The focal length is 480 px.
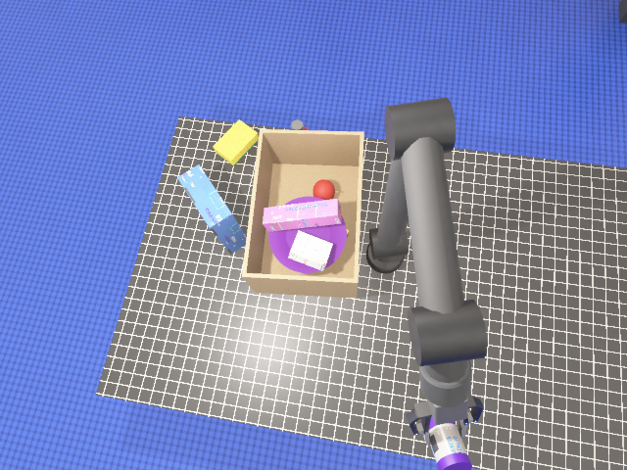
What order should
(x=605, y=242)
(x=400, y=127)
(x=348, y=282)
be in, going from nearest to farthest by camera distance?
(x=400, y=127)
(x=348, y=282)
(x=605, y=242)

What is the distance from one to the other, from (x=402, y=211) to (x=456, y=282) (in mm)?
297

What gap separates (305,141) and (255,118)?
1269 millimetres

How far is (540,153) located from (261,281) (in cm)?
171.4

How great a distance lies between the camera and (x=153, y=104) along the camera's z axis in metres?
2.48

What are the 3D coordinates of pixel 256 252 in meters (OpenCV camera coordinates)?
(-0.141, 0.042, 1.170)

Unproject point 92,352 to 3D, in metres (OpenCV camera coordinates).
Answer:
(-0.963, 0.514, 2.074)

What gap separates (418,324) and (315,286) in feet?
1.82

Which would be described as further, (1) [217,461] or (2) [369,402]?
(1) [217,461]

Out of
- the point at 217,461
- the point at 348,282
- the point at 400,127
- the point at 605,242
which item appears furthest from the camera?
the point at 217,461

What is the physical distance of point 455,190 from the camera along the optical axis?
128.5 centimetres

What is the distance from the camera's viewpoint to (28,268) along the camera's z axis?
222.4cm

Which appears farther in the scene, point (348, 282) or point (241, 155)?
point (241, 155)

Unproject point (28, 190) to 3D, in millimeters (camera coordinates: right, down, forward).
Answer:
(-1411, -221, 2360)

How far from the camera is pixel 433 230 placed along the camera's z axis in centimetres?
59.4

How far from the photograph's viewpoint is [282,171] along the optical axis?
4.380 feet

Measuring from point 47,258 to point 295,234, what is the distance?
62.28 inches

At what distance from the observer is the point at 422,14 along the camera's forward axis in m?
2.54

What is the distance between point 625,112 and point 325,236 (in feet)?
6.25

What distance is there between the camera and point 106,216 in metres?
2.28

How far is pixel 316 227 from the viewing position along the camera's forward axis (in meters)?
1.21

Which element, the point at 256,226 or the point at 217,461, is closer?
the point at 256,226

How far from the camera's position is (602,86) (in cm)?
232.9
